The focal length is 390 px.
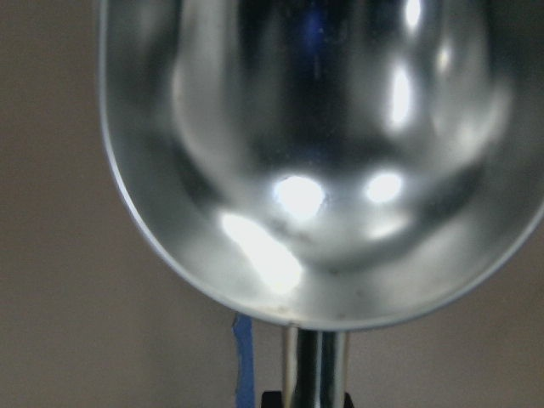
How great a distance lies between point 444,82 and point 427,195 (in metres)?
0.035

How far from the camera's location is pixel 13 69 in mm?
141

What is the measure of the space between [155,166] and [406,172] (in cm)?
7.6

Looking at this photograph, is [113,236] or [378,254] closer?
[378,254]

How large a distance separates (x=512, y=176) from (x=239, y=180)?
0.080 metres

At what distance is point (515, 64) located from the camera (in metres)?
0.112

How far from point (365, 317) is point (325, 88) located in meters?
0.068

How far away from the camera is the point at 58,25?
136 mm

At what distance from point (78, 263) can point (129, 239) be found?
26 millimetres

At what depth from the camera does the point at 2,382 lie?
194 millimetres

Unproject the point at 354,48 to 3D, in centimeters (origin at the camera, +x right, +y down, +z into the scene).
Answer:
(2.4, -4.6, 11.7)

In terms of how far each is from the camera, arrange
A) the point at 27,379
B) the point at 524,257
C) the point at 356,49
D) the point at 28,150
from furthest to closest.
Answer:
the point at 27,379 > the point at 524,257 > the point at 28,150 > the point at 356,49

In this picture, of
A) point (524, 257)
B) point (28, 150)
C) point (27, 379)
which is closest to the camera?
point (28, 150)

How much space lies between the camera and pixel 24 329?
7.18 inches

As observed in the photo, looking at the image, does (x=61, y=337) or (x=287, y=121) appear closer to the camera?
(x=287, y=121)

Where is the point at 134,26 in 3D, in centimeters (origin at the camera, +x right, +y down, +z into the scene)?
(-3.9, -5.0, 11.1)

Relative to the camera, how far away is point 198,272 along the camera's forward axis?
4.16 inches

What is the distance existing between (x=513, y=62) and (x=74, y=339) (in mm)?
207

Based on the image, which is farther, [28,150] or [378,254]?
[28,150]

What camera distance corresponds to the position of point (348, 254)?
0.119 meters

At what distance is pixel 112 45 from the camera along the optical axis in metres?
0.108

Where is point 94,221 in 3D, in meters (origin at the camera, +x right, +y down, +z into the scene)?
(-0.074, 0.008, 0.163)

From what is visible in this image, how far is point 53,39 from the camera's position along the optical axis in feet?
0.451
